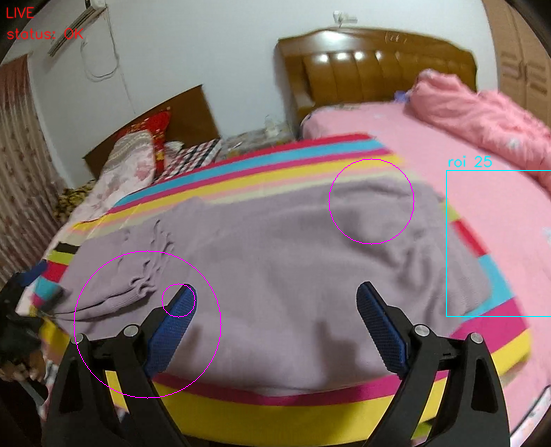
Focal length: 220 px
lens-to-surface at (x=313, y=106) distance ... 127.6 cm
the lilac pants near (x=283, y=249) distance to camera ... 23.4 cm
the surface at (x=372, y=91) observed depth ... 115.5 cm
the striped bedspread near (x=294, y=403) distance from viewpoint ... 11.7 cm
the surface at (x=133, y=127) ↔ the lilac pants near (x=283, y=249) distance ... 171.8 cm
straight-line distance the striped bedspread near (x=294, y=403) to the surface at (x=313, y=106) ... 149.0 cm
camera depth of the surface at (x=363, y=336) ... 13.6 cm
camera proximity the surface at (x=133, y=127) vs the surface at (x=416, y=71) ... the surface at (x=416, y=71)
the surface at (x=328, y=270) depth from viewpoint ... 19.6 cm
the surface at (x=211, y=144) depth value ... 142.6 cm
